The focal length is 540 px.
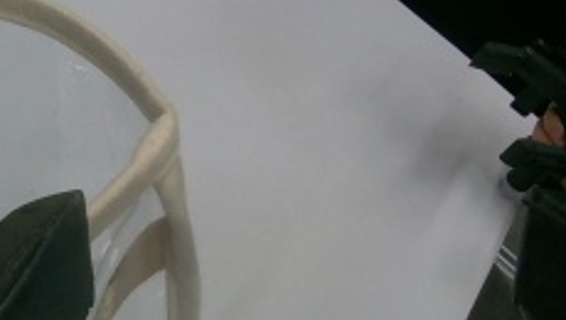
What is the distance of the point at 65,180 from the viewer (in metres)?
0.334

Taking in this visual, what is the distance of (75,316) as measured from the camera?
0.083m

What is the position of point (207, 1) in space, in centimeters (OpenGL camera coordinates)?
(-7.0, 14.7, -49.8)

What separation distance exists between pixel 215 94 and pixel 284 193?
100 millimetres

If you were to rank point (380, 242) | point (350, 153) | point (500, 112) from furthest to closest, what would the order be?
point (500, 112) → point (350, 153) → point (380, 242)

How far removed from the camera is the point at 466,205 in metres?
0.491

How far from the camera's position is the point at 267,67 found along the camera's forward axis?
0.480 meters

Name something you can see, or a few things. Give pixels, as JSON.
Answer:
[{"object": "cream band", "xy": [153, 153]}]

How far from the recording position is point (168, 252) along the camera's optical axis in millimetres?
150

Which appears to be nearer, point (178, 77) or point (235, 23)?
point (178, 77)

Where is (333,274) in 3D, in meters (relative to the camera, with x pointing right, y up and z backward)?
(0.036, -0.083, -0.385)

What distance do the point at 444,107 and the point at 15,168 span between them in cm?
41.2

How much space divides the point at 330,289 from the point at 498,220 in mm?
206

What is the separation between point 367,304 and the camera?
383 millimetres

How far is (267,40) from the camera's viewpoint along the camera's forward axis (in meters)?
0.501

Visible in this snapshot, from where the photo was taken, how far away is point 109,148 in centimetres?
36.2

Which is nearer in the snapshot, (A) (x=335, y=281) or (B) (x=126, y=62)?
(B) (x=126, y=62)

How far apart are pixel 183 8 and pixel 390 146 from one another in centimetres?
22.3
